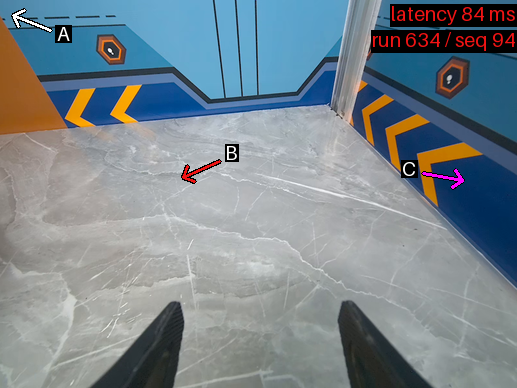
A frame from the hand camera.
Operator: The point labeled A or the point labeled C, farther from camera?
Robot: The point labeled A.
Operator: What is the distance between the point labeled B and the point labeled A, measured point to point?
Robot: 358 millimetres.
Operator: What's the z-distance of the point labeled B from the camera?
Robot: 311 millimetres.
